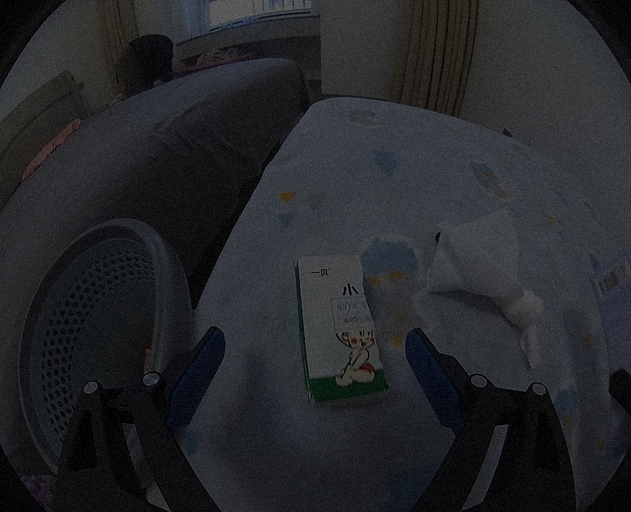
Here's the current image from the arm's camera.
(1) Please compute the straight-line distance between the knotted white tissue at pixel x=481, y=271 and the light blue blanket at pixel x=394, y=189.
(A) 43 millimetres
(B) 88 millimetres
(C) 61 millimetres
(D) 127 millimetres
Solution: D
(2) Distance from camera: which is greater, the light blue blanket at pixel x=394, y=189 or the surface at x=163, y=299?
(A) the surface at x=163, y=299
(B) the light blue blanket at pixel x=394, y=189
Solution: B
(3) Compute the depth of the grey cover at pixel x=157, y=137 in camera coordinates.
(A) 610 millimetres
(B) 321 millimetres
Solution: B
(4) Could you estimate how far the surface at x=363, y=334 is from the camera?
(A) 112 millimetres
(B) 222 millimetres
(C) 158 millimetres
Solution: A
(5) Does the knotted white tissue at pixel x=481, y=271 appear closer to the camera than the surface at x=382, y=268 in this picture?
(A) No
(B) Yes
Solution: B
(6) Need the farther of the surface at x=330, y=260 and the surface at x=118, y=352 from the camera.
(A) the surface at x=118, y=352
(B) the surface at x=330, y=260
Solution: A
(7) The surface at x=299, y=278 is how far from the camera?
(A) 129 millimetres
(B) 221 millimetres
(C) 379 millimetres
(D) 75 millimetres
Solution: A
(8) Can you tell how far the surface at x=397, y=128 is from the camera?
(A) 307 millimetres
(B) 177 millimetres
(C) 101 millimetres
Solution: A
